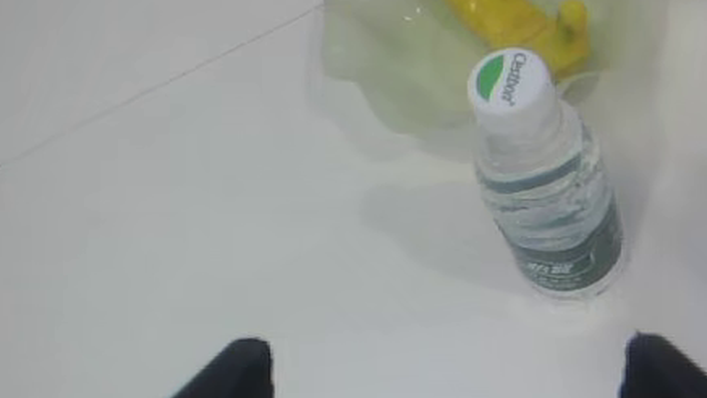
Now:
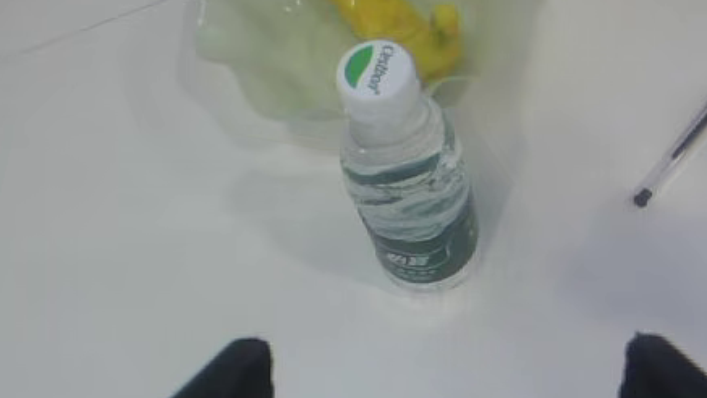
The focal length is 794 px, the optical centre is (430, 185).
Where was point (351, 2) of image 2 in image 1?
[472, 6]
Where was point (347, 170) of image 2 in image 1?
[482, 179]
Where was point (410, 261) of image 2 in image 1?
[552, 269]
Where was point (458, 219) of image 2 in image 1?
[602, 224]
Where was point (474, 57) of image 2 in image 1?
[604, 50]
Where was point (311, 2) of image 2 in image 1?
[431, 9]
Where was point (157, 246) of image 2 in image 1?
[301, 264]
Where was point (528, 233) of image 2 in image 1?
[676, 232]
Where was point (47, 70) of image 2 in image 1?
[189, 100]
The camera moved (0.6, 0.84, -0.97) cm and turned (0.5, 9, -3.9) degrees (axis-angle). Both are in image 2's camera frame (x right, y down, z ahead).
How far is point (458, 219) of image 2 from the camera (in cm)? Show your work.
In image 1: (602, 224)
Lens distortion: small
Without the rotation = (602, 224) rotated by (-0.5, -9, 3.9) degrees = (472, 237)
Parallax in y = 237 - 219 = 18 px
Pixels from centre = 237 - 185 = 52 px
Depth = (focal length × move down - pixels from centre × move ahead) / parallax = (794 × 0.84 - 52 × (-0.97)) / 18 = (666.96 - (-50.44)) / 18 = 717.4 / 18 = 39.9 cm
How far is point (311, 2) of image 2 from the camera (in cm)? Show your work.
In image 1: (431, 9)
Lens distortion: small
Without the rotation = (431, 9) rotated by (-0.5, -9, 3.9) degrees = (317, 11)
Parallax in y = 11 - 2 = 9 px, too small to triangulate
Depth ≈ 56.6 cm
